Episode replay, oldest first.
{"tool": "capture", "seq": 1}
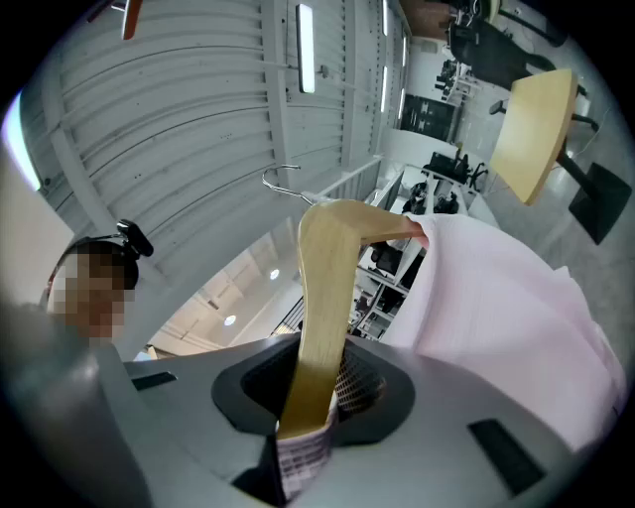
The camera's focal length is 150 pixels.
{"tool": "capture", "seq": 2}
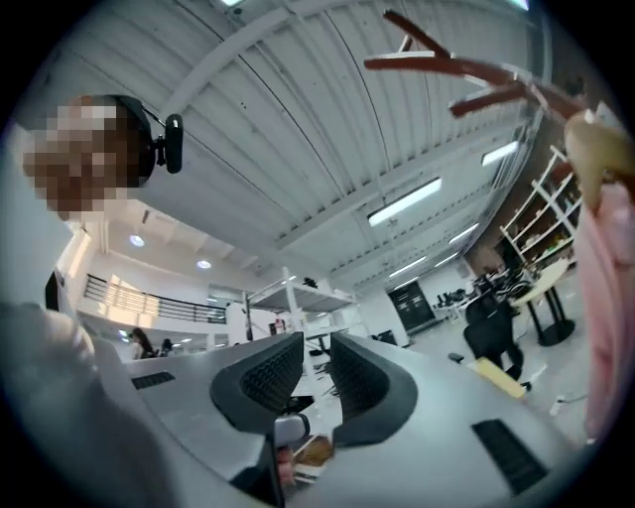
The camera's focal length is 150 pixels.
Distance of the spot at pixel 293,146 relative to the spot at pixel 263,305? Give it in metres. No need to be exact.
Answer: 1.7 meters
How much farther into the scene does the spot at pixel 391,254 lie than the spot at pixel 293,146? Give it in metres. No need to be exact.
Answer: 2.4 meters
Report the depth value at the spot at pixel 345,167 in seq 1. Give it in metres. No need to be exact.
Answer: 3.1 meters
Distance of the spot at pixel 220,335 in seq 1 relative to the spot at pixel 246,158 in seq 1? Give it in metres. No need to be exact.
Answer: 3.5 meters
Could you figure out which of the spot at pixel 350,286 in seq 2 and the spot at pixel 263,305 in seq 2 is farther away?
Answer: the spot at pixel 350,286 in seq 2
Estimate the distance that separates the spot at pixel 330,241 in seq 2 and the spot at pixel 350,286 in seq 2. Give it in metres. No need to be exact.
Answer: 2.2 meters
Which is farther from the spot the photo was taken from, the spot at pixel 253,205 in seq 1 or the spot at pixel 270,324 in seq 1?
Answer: the spot at pixel 270,324 in seq 1
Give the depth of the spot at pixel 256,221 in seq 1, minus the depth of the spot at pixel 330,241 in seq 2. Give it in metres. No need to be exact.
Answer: -0.7 meters
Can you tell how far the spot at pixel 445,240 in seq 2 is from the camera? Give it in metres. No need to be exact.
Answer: 3.7 meters
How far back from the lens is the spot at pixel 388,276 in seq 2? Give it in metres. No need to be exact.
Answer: 4.1 meters
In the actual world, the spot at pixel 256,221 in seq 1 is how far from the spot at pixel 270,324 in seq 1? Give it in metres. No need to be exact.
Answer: 2.4 meters
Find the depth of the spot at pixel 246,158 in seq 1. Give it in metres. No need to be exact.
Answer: 1.4 meters
